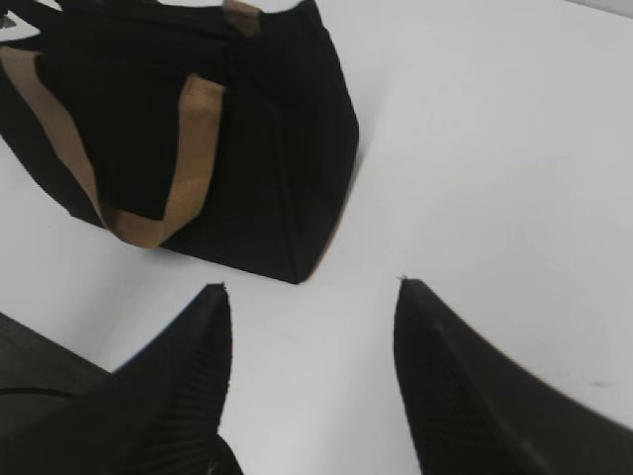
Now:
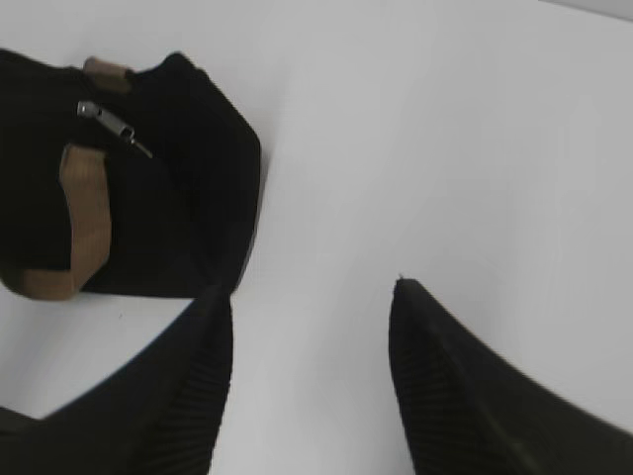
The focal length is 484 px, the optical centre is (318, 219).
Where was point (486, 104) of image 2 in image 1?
[593, 122]
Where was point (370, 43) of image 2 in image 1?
[475, 60]
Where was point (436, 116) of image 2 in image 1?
[540, 129]
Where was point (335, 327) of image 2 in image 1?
hidden
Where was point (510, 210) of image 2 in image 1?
[619, 226]
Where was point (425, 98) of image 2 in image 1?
[529, 112]
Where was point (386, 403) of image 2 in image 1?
hidden
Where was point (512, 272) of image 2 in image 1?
[621, 288]
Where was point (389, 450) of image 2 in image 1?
hidden
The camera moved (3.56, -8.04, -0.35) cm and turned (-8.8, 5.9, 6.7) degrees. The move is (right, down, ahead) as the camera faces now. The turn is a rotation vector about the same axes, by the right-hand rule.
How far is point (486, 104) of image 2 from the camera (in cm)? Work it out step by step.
Match in image 1: (593, 122)
Lens distortion: small
With the camera's turn undone = (593, 122) rotated by (8.8, -5.9, -6.7) degrees = (525, 20)
Shift in y = 20 - 104 = -84 px
Pixels from centre = 20 - 219 = -199 px
Depth = (focal length * move down - pixels from centre * move ahead) / shift = (484 * (-8.04) - (-199) * (-0.35)) / (-84) = (-3891.36 - 69.65) / (-84) = -3961.01 / (-84) = 47.2 cm
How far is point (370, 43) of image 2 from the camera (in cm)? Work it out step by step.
Match in image 1: (475, 60)
Lens distortion: small
With the camera's turn undone = (475, 60) rotated by (8.8, -5.9, -6.7) degrees = (406, -37)
Shift in y = -37 - 43 = -80 px
Pixels from centre = -37 - 219 = -256 px
Depth = (focal length * move down - pixels from centre * move ahead) / shift = (484 * (-8.04) - (-256) * (-0.35)) / (-80) = (-3891.36 - 89.6) / (-80) = -3980.96 / (-80) = 49.8 cm
